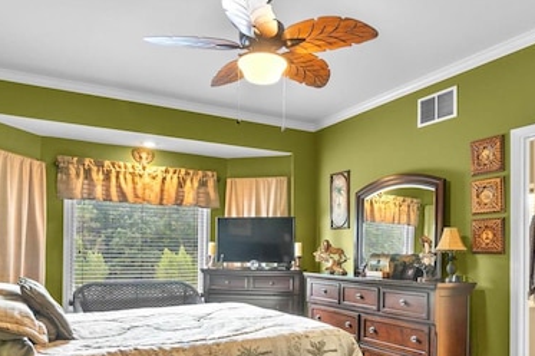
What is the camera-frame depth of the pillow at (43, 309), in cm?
229.1
